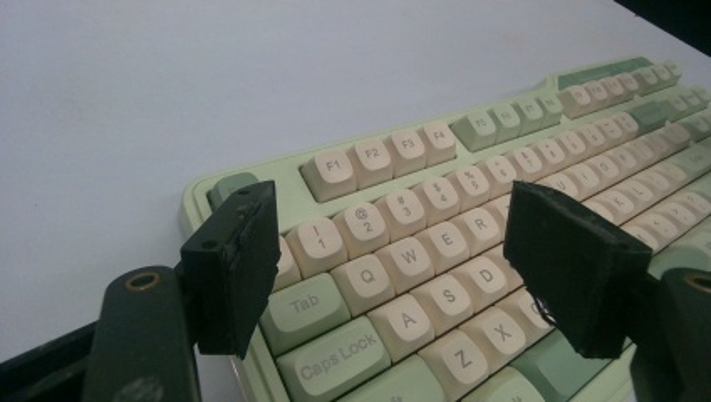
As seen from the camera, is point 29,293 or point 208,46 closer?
point 29,293

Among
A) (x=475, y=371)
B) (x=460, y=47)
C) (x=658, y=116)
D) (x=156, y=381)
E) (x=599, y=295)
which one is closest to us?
(x=156, y=381)

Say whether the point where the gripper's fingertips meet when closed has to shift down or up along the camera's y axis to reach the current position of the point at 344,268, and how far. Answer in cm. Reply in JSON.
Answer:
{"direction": "down", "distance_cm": 2.1}

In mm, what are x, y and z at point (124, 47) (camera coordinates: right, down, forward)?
(-145, -97, 227)

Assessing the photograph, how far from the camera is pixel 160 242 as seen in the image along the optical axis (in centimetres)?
15.3

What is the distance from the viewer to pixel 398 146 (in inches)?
6.25

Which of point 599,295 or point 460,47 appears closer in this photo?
point 599,295

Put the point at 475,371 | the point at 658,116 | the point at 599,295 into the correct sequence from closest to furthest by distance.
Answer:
the point at 599,295 → the point at 475,371 → the point at 658,116

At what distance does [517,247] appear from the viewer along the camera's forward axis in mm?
96

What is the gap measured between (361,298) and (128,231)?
0.10m

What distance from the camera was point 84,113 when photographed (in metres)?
0.19

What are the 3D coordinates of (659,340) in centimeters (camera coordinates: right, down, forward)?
(5.0, 2.3, 5.9)

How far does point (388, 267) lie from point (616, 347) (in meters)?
0.07

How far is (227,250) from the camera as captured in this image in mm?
68

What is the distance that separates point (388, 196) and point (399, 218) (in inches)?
0.40

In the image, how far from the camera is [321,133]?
0.699 feet

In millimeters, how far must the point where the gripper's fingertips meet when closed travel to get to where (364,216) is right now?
26

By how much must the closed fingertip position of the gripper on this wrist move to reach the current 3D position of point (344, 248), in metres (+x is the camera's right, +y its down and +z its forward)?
(-0.014, 0.015, 0.019)

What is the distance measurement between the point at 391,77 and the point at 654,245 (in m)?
0.18

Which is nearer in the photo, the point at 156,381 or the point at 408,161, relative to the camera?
the point at 156,381

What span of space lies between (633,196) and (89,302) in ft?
0.81

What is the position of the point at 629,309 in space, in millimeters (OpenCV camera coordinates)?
(51, 20, 67)

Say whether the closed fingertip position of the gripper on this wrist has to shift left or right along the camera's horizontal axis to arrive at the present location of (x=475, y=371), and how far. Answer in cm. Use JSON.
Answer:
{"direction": "right", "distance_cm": 2.8}

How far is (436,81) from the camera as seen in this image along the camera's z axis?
0.27 m

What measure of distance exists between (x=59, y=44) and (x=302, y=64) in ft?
0.48

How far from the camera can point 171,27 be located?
250 millimetres

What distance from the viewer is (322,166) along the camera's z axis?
0.14m
